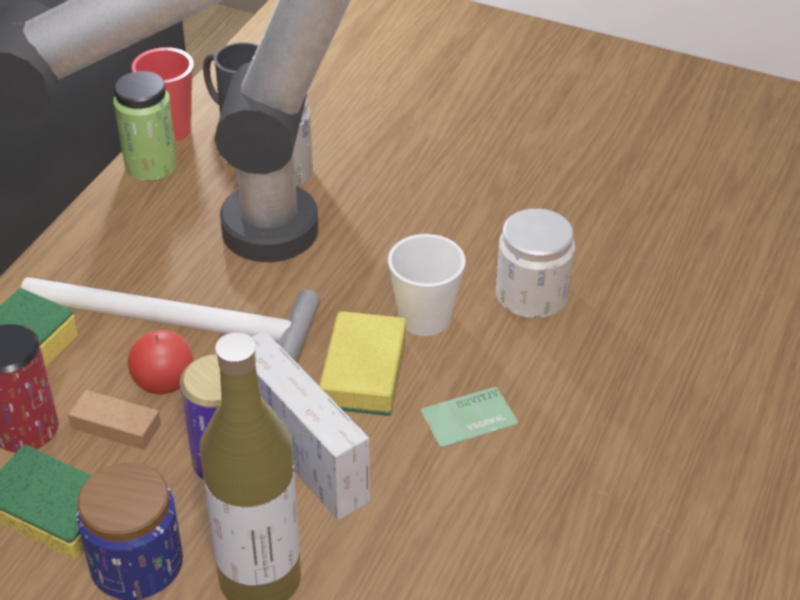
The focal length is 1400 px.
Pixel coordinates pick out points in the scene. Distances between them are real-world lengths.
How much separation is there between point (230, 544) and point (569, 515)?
0.338 metres

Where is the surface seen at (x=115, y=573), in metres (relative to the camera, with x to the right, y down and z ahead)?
(-0.250, 0.240, 1.233)

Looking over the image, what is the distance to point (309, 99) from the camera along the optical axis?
71.74 inches

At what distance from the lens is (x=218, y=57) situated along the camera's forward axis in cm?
170.0

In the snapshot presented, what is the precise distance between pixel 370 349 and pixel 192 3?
0.390 metres

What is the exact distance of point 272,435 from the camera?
113.2 centimetres

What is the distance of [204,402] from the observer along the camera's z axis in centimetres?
127.9

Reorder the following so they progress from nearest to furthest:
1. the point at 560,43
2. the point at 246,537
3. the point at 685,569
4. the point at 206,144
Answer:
the point at 246,537
the point at 685,569
the point at 206,144
the point at 560,43

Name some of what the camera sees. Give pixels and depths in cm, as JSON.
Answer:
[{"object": "box", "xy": [315, 431], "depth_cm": 128.8}]

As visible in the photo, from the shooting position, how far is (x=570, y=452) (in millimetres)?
1396

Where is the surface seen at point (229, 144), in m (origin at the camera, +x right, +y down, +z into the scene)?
(-0.181, -0.165, 1.489)

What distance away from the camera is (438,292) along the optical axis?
4.776 ft

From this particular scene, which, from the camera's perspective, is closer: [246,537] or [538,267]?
[246,537]

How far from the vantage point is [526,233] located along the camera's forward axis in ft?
4.877

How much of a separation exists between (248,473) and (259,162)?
1.545 ft

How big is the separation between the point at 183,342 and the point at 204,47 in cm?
174.5

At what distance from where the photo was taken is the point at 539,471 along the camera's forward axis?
1.378m

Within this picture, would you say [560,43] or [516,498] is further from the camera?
[560,43]
